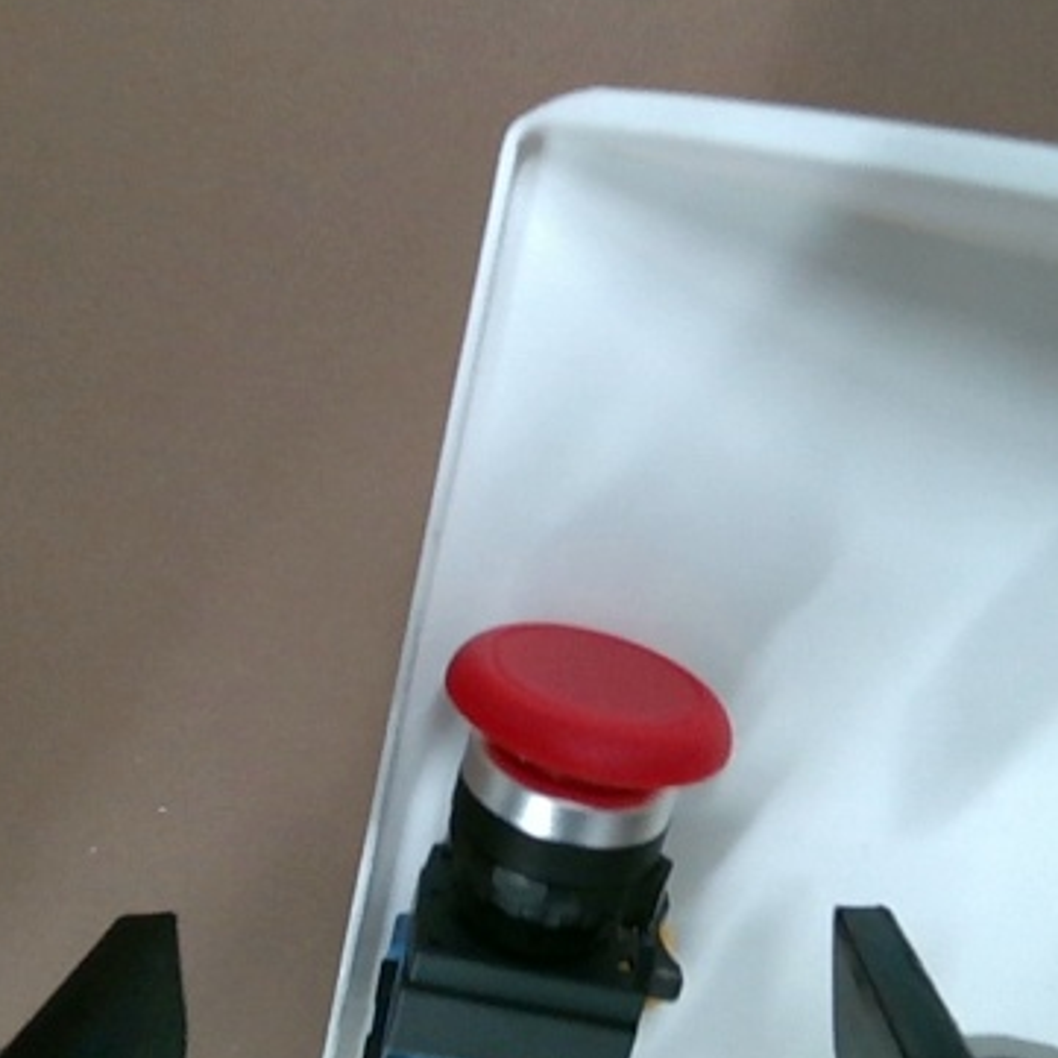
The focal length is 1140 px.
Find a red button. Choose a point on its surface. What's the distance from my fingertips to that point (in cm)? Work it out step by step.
Where the fingertips would meet: pixel (506, 933), depth ≈ 16.4 cm
Red button: pixel (578, 704), depth ≈ 18.7 cm
Ahead = object depth - fingertip depth = 18.7 - 16.4 = 2.3 cm
Right of the fingertips ≈ 1.0 cm
Down from the fingertips ≈ -2.9 cm
Total distance = √(ahead² + right² + down²) = √(2.3² + 1.0² + (-2.9)²) = 3.8 cm
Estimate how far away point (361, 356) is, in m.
0.31
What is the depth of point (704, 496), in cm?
23.0
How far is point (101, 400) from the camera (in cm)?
30.9
